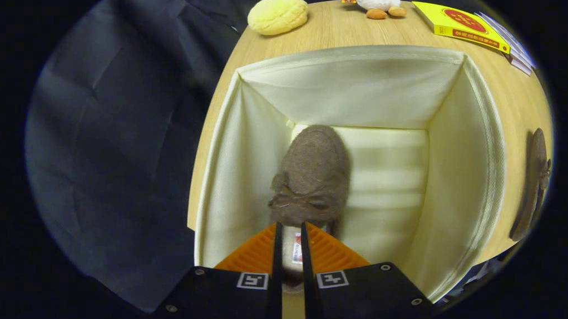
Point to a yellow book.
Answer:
(463,26)

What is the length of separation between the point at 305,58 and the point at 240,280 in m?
0.165

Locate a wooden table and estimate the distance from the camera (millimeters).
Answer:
(327, 31), 318 millimeters

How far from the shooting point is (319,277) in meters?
0.065

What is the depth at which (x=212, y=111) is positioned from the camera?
44.6cm

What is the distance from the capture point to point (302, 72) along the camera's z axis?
0.136 metres

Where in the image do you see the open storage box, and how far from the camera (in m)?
(260,128), 0.191 m

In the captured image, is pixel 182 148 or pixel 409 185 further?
pixel 182 148

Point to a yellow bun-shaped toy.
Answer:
(278, 15)

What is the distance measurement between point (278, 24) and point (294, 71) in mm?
342

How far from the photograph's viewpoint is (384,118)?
0.191 meters

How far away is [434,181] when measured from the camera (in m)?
0.159

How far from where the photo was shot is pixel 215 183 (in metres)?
0.139

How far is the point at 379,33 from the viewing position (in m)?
0.256

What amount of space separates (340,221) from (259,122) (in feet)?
0.611

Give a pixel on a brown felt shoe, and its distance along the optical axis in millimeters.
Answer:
(313, 172), 196 millimeters

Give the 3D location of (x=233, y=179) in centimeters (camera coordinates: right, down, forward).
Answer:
(-4.5, 2.0, 15.6)

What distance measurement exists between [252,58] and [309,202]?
44.2cm

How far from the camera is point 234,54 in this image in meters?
0.457

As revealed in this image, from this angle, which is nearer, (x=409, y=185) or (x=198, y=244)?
(x=198, y=244)

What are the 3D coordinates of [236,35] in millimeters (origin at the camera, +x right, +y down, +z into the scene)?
(-253, -730, 707)

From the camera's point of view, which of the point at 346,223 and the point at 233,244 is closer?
the point at 233,244
